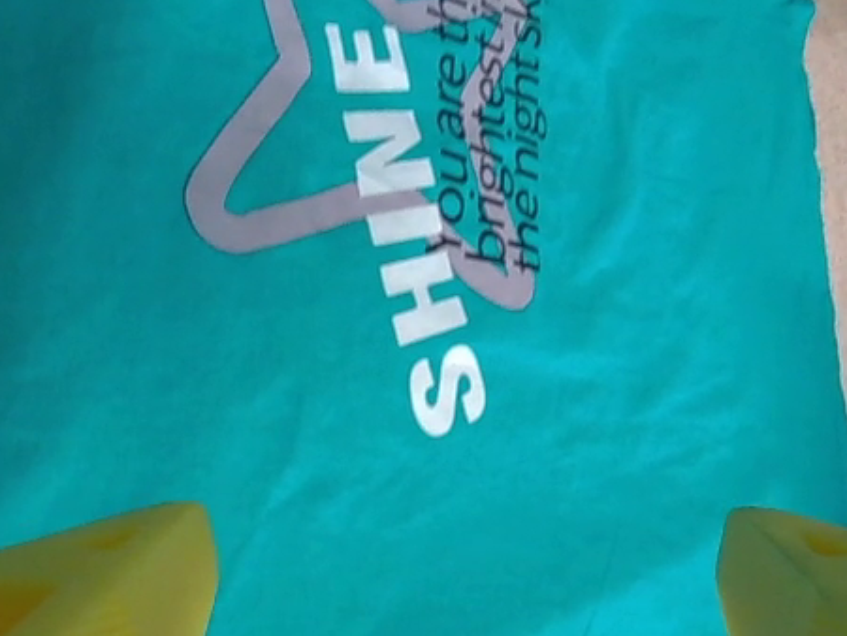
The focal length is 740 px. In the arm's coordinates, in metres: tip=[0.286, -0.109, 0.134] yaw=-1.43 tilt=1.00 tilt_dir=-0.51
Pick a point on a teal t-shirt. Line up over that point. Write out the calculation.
Teal t-shirt: pixel (339, 185)
Spot straight below the gripper: (134, 504)
Offset right in the image ≈ 0.053 m
Offset up in the image ≈ 0.097 m
Image right, in the arm's axes = (cos(yaw), sin(yaw)) = (cos(-1.43), sin(-1.43)) = (0.140, -0.990)
Image up, in the arm's axes = (-sin(yaw), cos(yaw)) = (0.990, 0.140)
Move = offset right × image right + offset up × image up = 0.053 × (0.140, -0.990) + 0.097 × (0.990, 0.140) = (0.103, -0.039) m
Target = tip + move = (0.286, -0.109) + (0.103, -0.039) = (0.389, -0.148) m
Distance to move = √(0.103² + (-0.039)²) = 0.110 m
Already lined up (within 0.02 m)? 0.110 ≥ 0.02, so no
